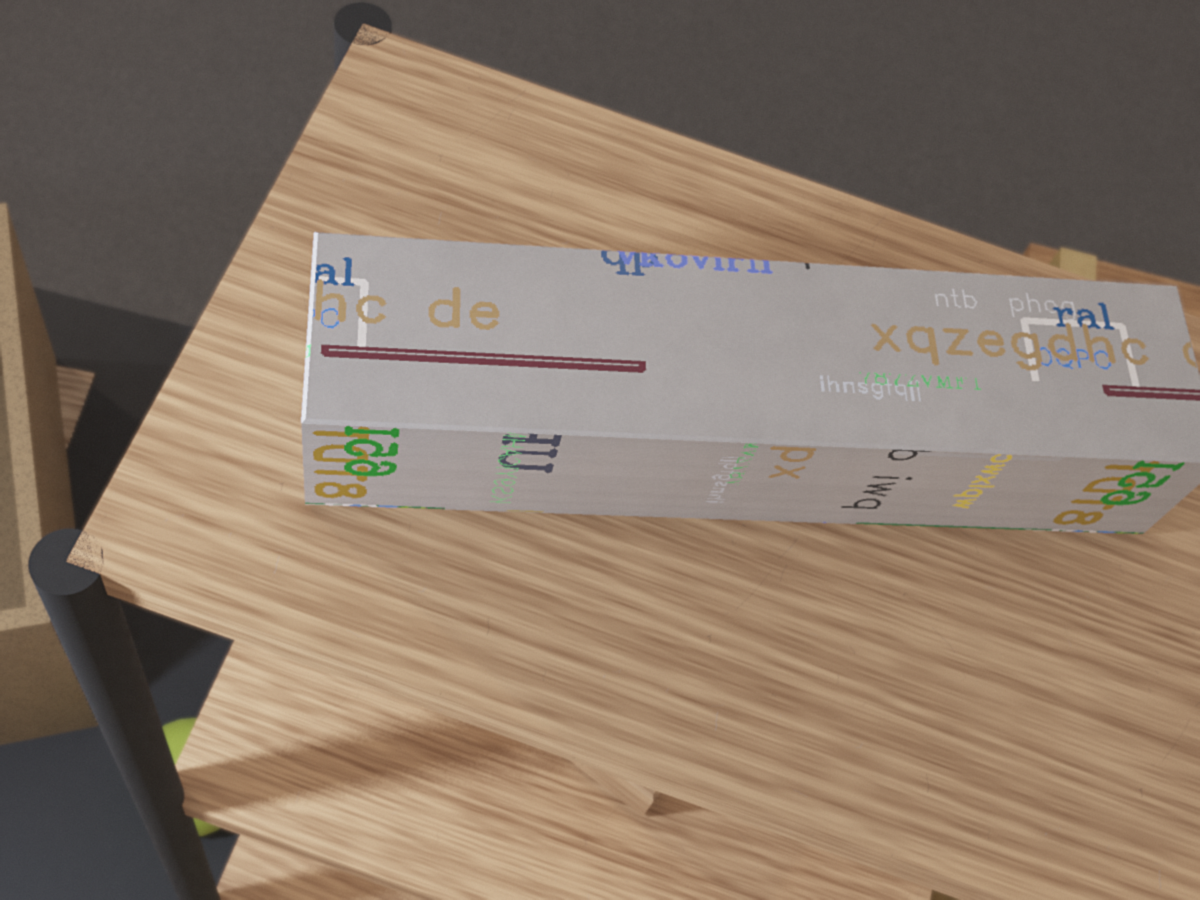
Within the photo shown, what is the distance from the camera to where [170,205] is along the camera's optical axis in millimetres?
2026

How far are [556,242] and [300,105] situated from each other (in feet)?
6.105

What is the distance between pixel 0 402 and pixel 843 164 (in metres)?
1.528

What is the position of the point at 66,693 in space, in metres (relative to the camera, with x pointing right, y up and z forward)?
(-0.297, -0.136, 0.833)

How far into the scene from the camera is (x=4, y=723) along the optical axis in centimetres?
84.9

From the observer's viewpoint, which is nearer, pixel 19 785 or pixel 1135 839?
pixel 1135 839

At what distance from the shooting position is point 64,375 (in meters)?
0.995

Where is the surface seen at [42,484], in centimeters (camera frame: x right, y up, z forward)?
(-30.1, -1.9, 80.7)

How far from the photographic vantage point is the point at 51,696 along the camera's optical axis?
0.831 meters

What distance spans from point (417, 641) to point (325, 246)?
0.288 ft

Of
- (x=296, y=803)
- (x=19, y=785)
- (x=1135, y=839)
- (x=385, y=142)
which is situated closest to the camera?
(x=1135, y=839)

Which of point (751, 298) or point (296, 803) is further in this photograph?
point (296, 803)

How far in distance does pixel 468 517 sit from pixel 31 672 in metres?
0.539

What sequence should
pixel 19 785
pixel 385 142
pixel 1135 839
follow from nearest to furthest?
pixel 1135 839
pixel 385 142
pixel 19 785

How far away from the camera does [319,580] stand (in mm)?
328

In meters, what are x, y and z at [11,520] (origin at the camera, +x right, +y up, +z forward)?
(-0.370, -0.044, 0.940)

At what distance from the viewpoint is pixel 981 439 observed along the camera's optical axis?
324mm

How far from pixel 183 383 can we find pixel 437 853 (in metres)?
0.215

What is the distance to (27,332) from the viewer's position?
2.805ft

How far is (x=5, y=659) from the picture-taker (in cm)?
77.0

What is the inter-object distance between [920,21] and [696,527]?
2.236 metres

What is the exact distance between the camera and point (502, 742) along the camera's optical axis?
1.692 feet
